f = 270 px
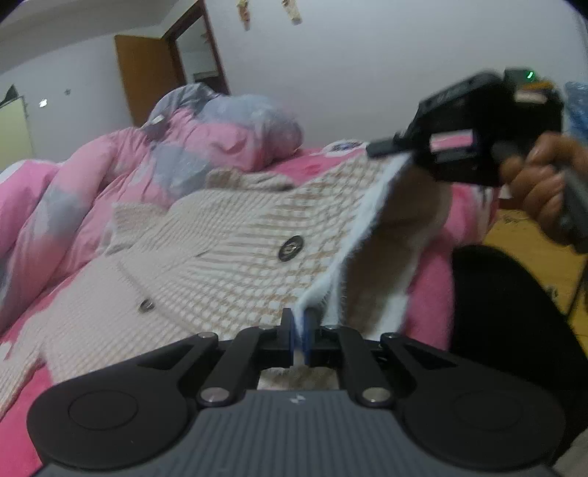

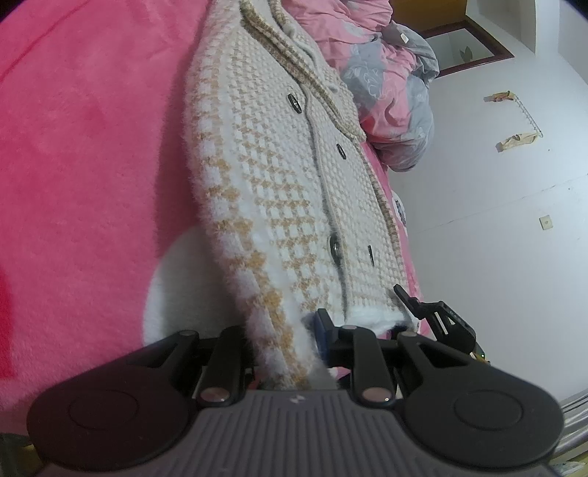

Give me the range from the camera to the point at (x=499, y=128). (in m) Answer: About 1.40 m.
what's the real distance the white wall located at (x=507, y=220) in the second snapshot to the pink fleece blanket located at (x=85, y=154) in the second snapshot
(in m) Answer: About 1.87 m.
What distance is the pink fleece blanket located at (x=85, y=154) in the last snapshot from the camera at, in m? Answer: About 0.08 m.
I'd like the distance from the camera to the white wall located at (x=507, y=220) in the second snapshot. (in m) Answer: About 1.31 m.
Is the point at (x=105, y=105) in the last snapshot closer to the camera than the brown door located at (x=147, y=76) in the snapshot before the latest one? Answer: Yes.
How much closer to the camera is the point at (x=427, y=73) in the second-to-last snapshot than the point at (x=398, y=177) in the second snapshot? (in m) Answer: 0.70 m.
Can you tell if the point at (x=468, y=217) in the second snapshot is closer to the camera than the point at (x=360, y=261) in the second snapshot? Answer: No.
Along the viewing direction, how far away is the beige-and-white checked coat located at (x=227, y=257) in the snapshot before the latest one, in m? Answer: About 0.33 m.
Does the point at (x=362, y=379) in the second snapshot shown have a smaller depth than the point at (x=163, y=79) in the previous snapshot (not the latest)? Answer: Yes.
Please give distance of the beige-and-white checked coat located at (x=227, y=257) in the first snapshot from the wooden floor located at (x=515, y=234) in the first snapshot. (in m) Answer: About 1.42 m.
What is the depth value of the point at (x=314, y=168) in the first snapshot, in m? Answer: About 0.70 m.
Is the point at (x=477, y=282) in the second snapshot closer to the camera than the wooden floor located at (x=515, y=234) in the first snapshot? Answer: No.
